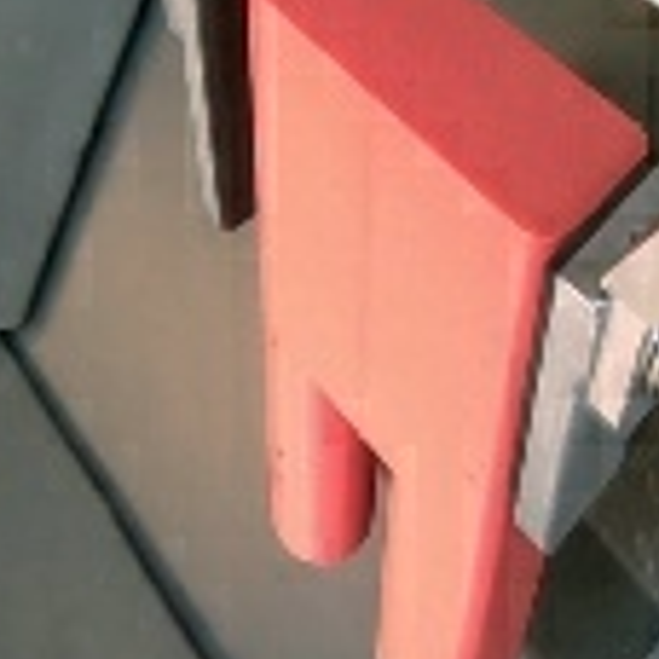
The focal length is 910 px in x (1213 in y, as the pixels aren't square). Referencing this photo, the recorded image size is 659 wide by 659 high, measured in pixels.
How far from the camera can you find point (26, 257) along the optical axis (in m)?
0.442

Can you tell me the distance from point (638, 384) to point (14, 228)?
381mm

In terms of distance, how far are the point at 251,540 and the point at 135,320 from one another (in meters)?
0.096

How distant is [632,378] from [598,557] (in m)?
0.197

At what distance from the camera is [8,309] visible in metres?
0.450

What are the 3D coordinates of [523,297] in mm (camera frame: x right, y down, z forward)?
(23, -3, 110)

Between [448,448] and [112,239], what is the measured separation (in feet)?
1.040

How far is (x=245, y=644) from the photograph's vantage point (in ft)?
1.245

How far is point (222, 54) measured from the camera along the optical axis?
14.7 cm

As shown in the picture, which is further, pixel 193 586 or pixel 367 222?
pixel 193 586

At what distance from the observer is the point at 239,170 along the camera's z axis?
0.159 metres

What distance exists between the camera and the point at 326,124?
130 millimetres

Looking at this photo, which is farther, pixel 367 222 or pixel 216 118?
pixel 216 118

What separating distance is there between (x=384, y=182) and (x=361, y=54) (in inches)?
0.50

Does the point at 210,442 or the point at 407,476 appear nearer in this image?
the point at 407,476

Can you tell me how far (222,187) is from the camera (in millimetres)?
159

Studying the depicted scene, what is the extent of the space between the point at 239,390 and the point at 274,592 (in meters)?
0.066

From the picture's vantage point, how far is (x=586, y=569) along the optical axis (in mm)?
284

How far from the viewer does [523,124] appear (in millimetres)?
115

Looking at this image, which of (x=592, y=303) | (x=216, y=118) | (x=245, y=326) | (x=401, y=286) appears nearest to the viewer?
(x=592, y=303)

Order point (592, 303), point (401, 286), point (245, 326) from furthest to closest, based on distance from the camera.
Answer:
point (245, 326)
point (401, 286)
point (592, 303)

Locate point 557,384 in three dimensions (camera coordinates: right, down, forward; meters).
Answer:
(0.028, 0.005, 0.112)

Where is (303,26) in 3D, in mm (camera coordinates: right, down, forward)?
(-3, -31, 128)
